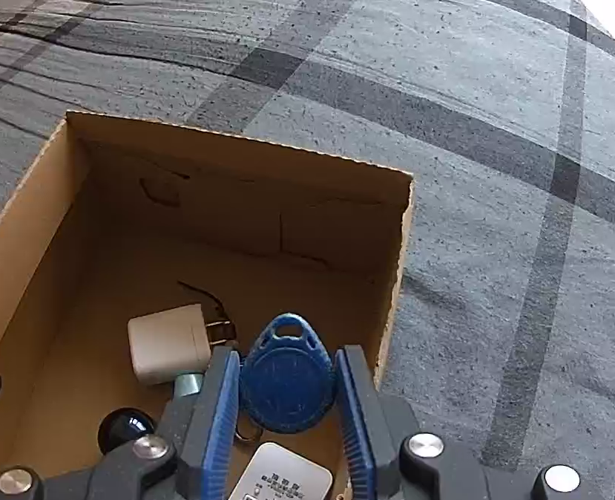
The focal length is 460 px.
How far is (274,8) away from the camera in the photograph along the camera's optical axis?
48.3 centimetres

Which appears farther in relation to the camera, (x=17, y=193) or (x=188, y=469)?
(x=17, y=193)

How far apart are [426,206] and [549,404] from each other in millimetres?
177

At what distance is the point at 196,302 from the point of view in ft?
1.00

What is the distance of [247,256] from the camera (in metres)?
0.32

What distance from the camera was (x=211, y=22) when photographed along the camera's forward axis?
470 mm

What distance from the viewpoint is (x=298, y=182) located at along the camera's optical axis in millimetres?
250

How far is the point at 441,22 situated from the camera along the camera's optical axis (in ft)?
1.57

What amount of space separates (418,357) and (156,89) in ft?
1.12

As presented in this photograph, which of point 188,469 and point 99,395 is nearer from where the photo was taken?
point 188,469

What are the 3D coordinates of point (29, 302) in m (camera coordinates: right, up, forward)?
(-0.172, -0.033, 0.245)

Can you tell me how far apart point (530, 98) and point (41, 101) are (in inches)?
20.50

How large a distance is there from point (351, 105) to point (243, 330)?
0.23m

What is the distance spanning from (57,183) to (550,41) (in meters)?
0.56

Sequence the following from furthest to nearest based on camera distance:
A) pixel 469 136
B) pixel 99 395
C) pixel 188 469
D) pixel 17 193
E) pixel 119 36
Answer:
pixel 119 36, pixel 469 136, pixel 99 395, pixel 17 193, pixel 188 469

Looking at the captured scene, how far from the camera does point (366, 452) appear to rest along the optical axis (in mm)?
80

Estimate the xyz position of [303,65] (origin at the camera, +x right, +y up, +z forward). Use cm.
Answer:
(-0.3, 18.2, 42.9)

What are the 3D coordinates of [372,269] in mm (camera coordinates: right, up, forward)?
(44, -13, 306)

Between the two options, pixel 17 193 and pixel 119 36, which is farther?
pixel 119 36

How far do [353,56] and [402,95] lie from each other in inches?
2.80

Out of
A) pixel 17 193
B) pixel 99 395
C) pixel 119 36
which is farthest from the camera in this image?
pixel 119 36

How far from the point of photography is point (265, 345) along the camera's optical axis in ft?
0.39

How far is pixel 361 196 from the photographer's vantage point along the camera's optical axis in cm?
24.7
